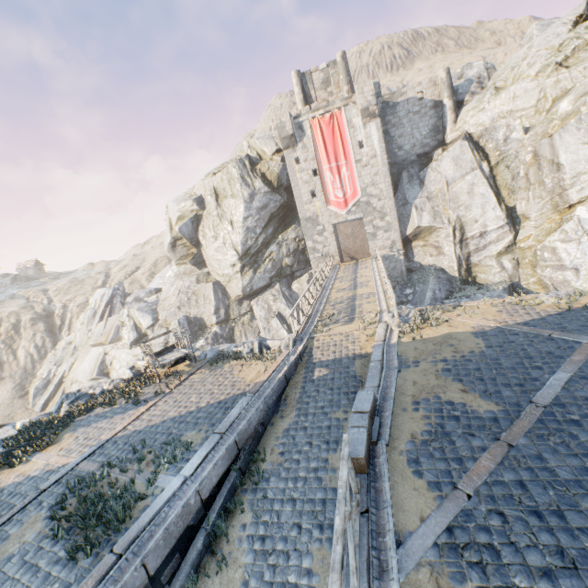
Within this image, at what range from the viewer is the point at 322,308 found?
16156 mm

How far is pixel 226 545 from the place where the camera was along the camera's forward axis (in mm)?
6320

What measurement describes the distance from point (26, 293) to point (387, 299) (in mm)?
70479

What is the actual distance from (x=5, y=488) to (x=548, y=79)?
3577 centimetres

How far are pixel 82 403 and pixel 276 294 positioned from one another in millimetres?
21359

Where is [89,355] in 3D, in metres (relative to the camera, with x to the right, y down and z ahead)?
(-24.57, 7.34, 35.34)

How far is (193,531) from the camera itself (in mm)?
6328

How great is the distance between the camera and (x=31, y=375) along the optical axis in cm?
3750

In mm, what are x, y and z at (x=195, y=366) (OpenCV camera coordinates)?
(-4428, 3233, 13180)

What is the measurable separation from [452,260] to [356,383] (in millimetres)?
20241

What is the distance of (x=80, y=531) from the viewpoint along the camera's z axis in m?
6.01

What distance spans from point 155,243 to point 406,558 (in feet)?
277

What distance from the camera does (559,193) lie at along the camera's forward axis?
19312mm

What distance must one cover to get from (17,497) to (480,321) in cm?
1454

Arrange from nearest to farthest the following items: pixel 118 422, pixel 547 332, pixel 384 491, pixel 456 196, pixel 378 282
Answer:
1. pixel 384 491
2. pixel 547 332
3. pixel 118 422
4. pixel 378 282
5. pixel 456 196

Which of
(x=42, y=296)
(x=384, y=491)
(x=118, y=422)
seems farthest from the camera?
(x=42, y=296)

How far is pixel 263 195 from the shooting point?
3045 centimetres

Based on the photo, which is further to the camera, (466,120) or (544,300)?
(466,120)

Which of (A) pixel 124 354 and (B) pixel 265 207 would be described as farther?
(A) pixel 124 354

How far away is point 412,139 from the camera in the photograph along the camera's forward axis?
92.3 ft

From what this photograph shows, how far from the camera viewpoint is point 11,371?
37.7 metres

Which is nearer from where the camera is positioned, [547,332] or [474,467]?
[474,467]

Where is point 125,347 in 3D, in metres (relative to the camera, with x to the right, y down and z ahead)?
(-19.77, 6.30, 34.47)
